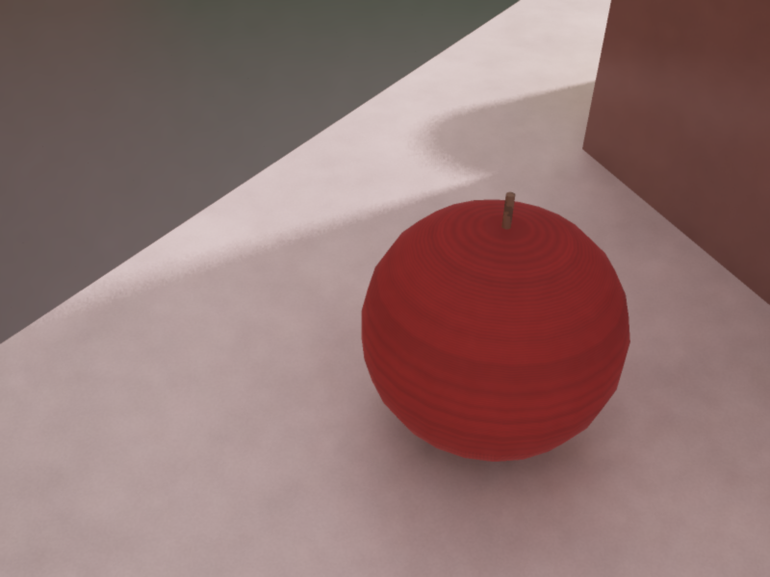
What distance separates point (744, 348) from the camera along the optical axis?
286 mm

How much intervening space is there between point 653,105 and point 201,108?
89.10 inches

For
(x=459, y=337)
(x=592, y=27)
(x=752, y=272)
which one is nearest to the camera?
(x=459, y=337)

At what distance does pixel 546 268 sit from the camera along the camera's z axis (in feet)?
0.669

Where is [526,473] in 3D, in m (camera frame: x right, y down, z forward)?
(0.043, 0.056, 0.239)

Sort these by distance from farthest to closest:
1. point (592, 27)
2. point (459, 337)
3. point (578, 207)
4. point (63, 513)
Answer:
point (592, 27) → point (578, 207) → point (63, 513) → point (459, 337)

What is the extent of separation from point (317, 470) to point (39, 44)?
300.9 cm

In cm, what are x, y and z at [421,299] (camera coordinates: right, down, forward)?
(0.9, 0.3, 20.6)

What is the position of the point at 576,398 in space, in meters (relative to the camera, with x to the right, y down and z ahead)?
(0.050, 0.029, 0.206)

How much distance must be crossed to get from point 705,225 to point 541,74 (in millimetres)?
185

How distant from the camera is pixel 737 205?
31.1cm

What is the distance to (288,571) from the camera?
0.694ft

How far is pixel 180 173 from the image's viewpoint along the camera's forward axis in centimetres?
213.0

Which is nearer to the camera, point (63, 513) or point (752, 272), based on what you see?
point (63, 513)

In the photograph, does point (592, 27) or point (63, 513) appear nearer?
point (63, 513)

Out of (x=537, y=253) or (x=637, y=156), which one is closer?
(x=537, y=253)

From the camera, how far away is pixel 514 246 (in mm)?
208

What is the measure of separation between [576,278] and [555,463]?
2.65 inches

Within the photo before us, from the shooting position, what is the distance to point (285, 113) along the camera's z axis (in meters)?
2.428

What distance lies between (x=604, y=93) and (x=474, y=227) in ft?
0.644

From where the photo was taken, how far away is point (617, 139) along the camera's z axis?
375 mm

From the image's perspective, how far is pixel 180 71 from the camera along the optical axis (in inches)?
104.95

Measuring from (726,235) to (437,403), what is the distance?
176 millimetres
